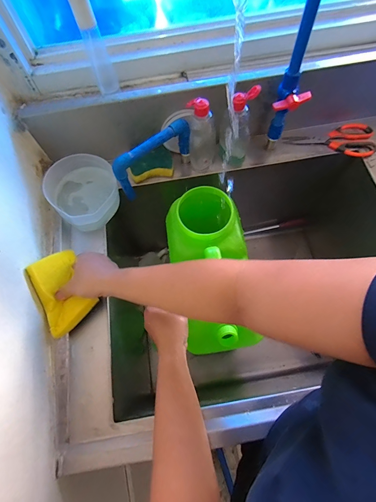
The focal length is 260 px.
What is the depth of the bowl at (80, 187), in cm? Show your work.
Endpoints: (42, 191), (119, 191)
Actual size: about 16.2 cm
Size in pixels = 119 - 42 = 77 px
Distance from the camera = focal length * actual size / size in pixels = 260 * 16.2 / 77 = 54.7 cm
